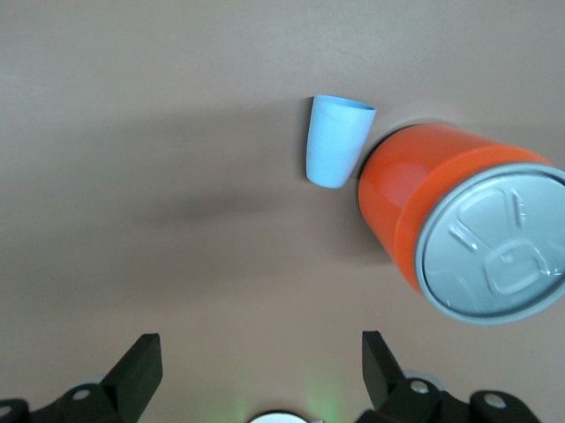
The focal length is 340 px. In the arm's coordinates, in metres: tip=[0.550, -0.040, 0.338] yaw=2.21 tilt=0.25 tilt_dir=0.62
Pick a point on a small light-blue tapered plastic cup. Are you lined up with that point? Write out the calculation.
Small light-blue tapered plastic cup: at (340, 121)
Where the gripper would land: (275, 168)
Gap right in the picture ~ 0.078 m
Gap up in the picture ~ 0.072 m
Picture right, in the arm's axes = (cos(yaw), sin(yaw)) = (cos(2.21), sin(2.21)) = (-0.597, 0.803)
Picture up, in the arm's axes = (-sin(yaw), cos(yaw)) = (-0.803, -0.597)
Move = gap right * picture right + gap up * picture up = 0.078 * (-0.597, 0.803) + 0.072 * (-0.803, -0.597) = (-0.104, 0.020) m
New position = tip + move = (0.550, -0.040) + (-0.104, 0.020) = (0.446, -0.020) m
Length of the move = sqrt((-0.104)**2 + 0.020**2) = 0.106 m
Lined up (within 0.02 m)? 0.106 >= 0.02, so no
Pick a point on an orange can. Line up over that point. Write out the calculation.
Orange can: at (422, 162)
Where the gripper would land: (275, 168)
Gap right in the picture ~ 0.155 m
Gap up in the picture ~ 0.036 m
Picture right, in the arm's axes = (cos(yaw), sin(yaw)) = (cos(2.21), sin(2.21)) = (-0.597, 0.803)
Picture up, in the arm's axes = (-sin(yaw), cos(yaw)) = (-0.803, -0.597)
Move = gap right * picture right + gap up * picture up = 0.155 * (-0.597, 0.803) + 0.036 * (-0.803, -0.597) = (-0.121, 0.103) m
New position = tip + move = (0.550, -0.040) + (-0.121, 0.103) = (0.429, 0.063) m
Length of the move = sqrt((-0.121)**2 + 0.103**2) = 0.159 m
Lined up already (within 0.02 m)? 0.159 >= 0.02, so no
